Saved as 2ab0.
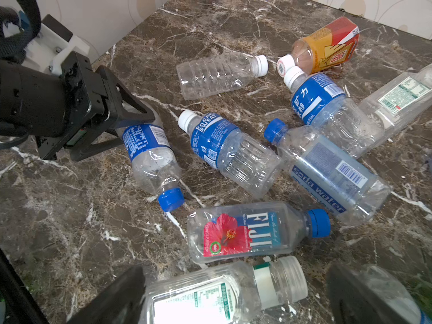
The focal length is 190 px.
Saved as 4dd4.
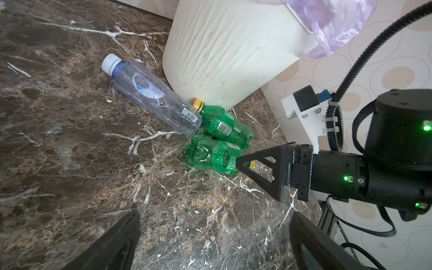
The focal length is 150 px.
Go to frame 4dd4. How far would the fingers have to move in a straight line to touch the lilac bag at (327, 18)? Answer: 23.9 cm
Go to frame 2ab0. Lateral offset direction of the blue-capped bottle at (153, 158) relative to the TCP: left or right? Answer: left
